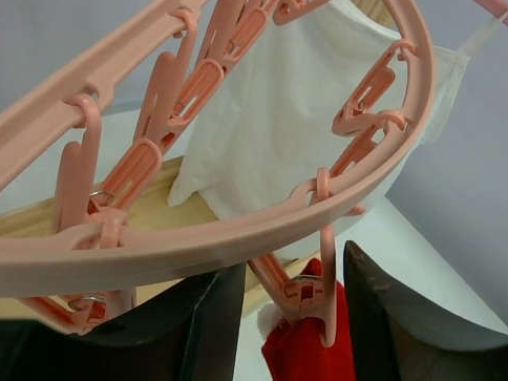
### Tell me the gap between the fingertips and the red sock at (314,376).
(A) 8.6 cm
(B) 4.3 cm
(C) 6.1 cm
(B) 4.3 cm

